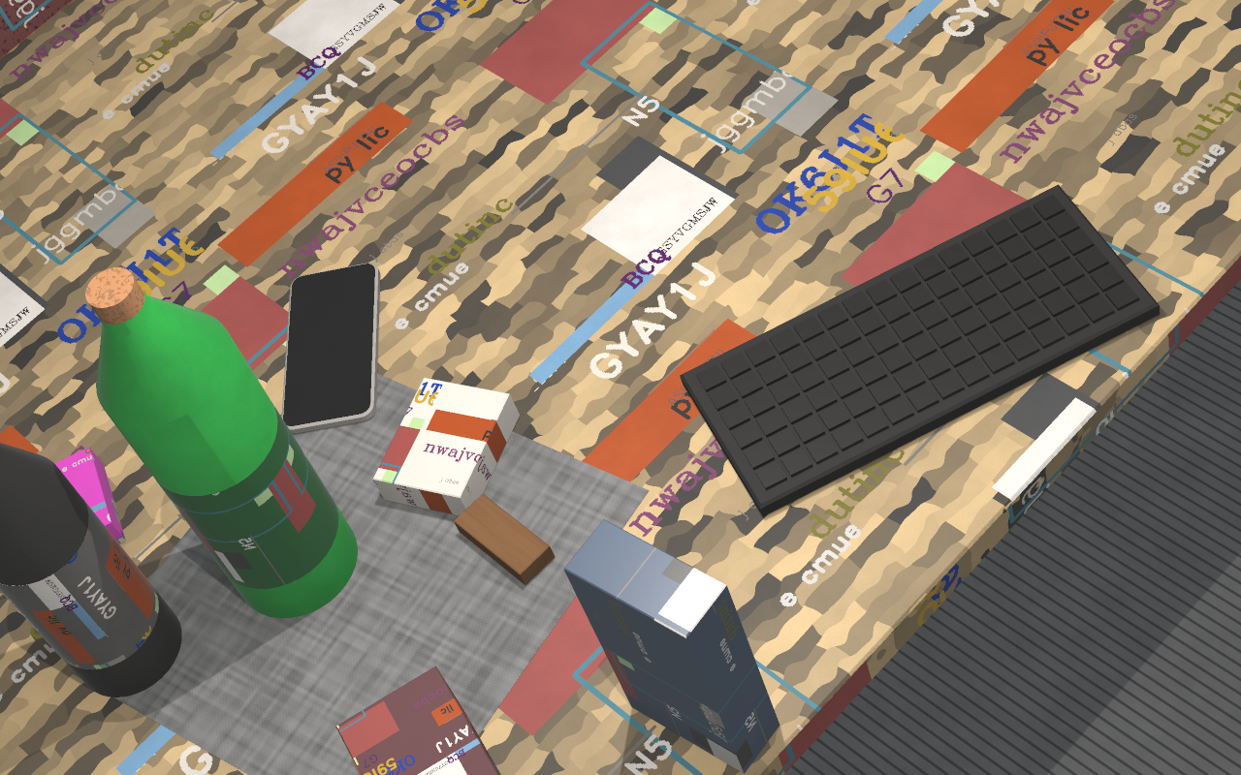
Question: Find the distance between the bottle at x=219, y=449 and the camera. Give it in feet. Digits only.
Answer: 4.3

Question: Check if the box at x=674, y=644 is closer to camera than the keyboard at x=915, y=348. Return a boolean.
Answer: True

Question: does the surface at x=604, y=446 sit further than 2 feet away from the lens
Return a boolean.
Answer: True

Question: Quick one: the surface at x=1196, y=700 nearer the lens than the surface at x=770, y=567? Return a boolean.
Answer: False

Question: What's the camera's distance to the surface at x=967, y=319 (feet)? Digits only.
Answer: 4.7

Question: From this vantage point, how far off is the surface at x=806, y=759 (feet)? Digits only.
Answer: 6.8

